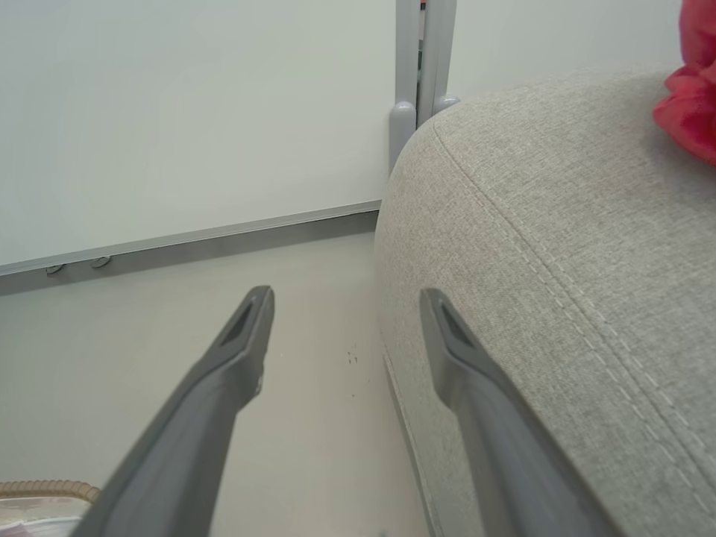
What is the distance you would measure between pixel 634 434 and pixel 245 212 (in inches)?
22.33

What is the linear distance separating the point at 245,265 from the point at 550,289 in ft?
1.85

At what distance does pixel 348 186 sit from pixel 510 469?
56.7 cm

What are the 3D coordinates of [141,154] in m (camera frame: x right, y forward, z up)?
(-0.307, 0.495, 0.163)

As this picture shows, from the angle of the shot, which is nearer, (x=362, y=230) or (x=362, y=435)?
(x=362, y=435)

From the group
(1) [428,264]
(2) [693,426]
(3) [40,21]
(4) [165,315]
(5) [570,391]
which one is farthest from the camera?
(4) [165,315]

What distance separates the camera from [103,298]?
23.72 inches

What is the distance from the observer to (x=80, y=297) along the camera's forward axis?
605 mm

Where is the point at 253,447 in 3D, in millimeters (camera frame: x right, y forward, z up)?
(-122, 419, -210)

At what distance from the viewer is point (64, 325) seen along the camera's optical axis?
56.3 centimetres

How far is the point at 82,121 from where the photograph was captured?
450 millimetres

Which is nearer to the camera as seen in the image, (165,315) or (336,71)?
(336,71)

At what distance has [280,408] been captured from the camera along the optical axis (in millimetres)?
452

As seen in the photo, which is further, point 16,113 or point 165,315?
point 165,315

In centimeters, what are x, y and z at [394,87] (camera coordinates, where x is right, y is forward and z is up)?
(5.2, 51.1, 25.2)

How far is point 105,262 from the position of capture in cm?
66.4

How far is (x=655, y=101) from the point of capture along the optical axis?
20.1cm

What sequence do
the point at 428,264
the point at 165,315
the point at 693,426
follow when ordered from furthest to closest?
the point at 165,315 → the point at 428,264 → the point at 693,426

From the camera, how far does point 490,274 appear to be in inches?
7.04

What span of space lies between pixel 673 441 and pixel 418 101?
0.52m

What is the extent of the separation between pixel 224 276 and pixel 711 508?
2.049 ft

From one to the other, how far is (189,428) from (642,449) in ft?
0.42

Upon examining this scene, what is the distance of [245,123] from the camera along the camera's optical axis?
500mm
